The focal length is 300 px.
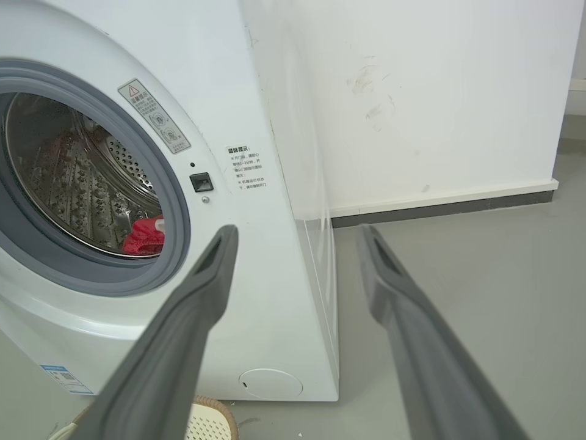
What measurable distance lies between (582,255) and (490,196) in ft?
0.903

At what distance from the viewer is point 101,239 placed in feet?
2.250

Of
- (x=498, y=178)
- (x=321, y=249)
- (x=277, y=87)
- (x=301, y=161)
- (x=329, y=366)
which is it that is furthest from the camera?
(x=498, y=178)

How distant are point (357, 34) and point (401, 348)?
84.8cm

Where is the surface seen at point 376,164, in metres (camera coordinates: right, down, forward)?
(0.258, -0.172, 0.930)

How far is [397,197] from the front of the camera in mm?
980

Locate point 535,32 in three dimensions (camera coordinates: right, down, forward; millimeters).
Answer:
(576, -446, 685)

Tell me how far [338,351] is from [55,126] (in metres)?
0.756

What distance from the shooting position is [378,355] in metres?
0.643

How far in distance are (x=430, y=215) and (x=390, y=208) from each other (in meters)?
0.139

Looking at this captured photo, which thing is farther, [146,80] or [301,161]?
[301,161]

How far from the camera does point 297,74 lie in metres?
0.534

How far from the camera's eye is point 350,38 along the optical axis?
2.473 ft

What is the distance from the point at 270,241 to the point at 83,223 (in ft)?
1.739

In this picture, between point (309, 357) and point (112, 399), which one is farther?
point (309, 357)

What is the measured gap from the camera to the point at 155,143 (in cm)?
33.3

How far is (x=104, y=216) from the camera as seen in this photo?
72.0 centimetres

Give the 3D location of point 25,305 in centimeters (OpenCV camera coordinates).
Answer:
(-46.2, 14.8, 50.5)

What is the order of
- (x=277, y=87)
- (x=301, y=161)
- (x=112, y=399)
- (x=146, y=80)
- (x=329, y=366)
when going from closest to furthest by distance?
(x=112, y=399) < (x=146, y=80) < (x=277, y=87) < (x=301, y=161) < (x=329, y=366)

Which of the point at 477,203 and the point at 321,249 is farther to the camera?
the point at 477,203

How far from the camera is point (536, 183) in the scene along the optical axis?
891 millimetres

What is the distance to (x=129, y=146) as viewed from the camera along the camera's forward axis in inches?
13.05

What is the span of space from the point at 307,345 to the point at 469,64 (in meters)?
0.776
